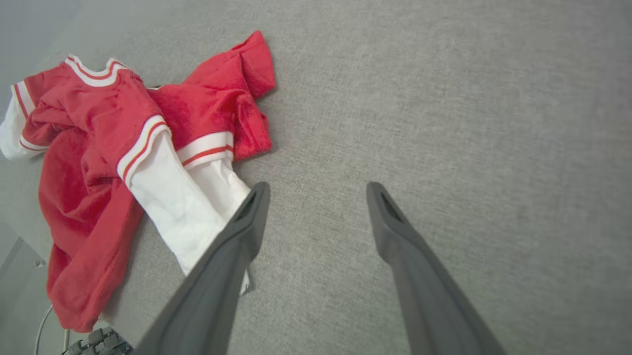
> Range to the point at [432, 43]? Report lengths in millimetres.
The depth is 188 millimetres.
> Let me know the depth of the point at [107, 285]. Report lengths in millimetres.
Roughly 190 millimetres.
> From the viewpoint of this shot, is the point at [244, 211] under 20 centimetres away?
Yes
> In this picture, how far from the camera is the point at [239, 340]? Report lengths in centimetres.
Its depth is about 16.1 centimetres.
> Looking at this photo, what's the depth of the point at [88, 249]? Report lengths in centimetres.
Estimated at 18.9 centimetres.
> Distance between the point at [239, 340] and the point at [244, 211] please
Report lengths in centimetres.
12.7 centimetres
